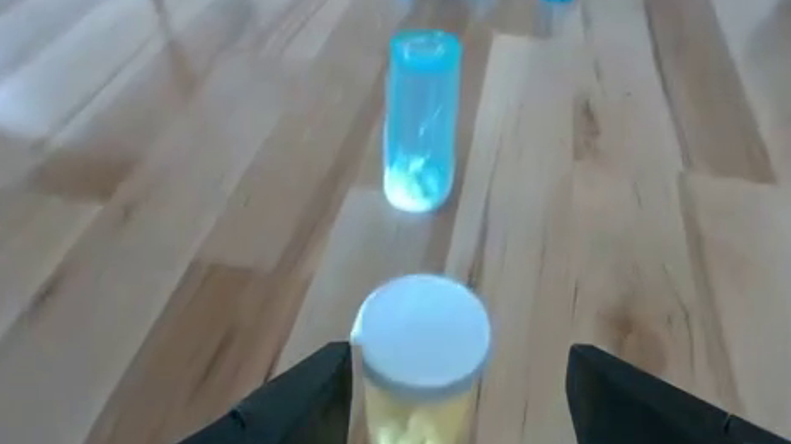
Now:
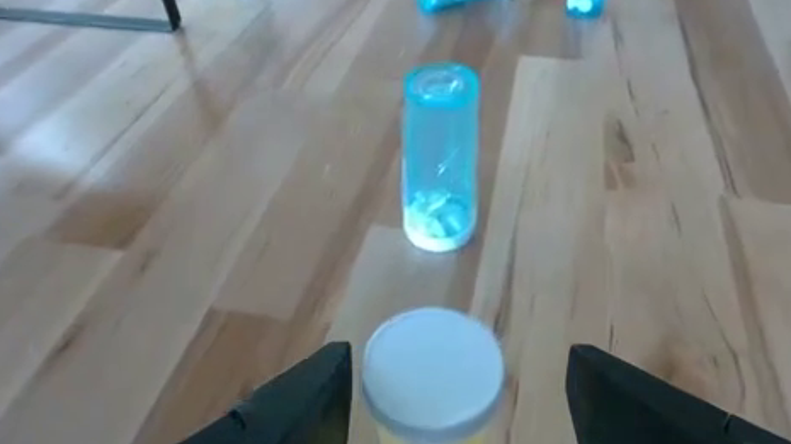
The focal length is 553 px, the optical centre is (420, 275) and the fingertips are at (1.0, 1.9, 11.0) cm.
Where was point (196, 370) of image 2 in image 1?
[179, 318]
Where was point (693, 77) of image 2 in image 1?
[656, 62]
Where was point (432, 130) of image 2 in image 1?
[415, 92]
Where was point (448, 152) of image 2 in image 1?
[429, 114]
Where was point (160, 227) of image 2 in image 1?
[140, 181]
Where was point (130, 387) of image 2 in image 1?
[112, 334]
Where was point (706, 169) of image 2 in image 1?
[666, 147]
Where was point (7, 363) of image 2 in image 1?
out of view
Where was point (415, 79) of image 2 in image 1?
[401, 42]
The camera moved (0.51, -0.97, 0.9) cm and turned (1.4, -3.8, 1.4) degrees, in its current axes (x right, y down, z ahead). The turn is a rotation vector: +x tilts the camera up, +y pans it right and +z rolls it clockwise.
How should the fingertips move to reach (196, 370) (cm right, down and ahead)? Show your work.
Match in image 1: (179, 318)
Lens distortion: small
With the camera's turn undone = (179, 318) rotated by (-1.4, 3.8, -1.4) degrees = (222, 336)
Disparity in y = 336 - 370 = -34 px
Pixels from centre = 336 - 275 = 61 px
Depth = (focal length * move down - pixels from centre * move ahead) / disparity = (553 * (-0.97) - 61 * 0.9) / (-34) = (-536.41 - 54.9) / (-34) = -591.31 / (-34) = 17.4 cm
Right of the camera = (x - centre x) * depth / focal length = (196 - 420) * 17.4 / 553 = -7.0 cm
Down from the camera = (y - centre y) * depth / focal length = (370 - 275) * 17.4 / 553 = 3.0 cm
Offset = (right, down, depth) - fingertips = (-7.0, 3.0, 17.4) - (1.0, 1.9, 11.0) = (-8.0, 1.1, 6.4) cm
Would closing now pinch that exact spot? no
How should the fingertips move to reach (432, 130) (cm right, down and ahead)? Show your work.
Match in image 1: (415, 92)
Lens distortion: small
With the camera's turn undone = (415, 92) rotated by (-1.4, 3.8, -1.4) degrees = (447, 106)
Disparity in y = 106 - 130 = -24 px
Pixels from centre = 106 - 275 = -169 px
Depth = (focal length * move down - pixels from centre * move ahead) / disparity = (553 * (-0.97) - (-169) * 0.9) / (-24) = (-536.41 - (-152.1)) / (-24) = -384.31 / (-24) = 16.0 cm
Right of the camera = (x - centre x) * depth / focal length = (432 - 420) * 16.0 / 553 = 0.3 cm
Down from the camera = (y - centre y) * depth / focal length = (130 - 275) * 16.0 / 553 = -4.2 cm
Offset = (right, down, depth) - fingertips = (0.3, -4.2, 16.0) - (1.0, 1.9, 11.0) = (-0.7, -6.1, 5.0) cm
Would closing now pinch that exact spot? no
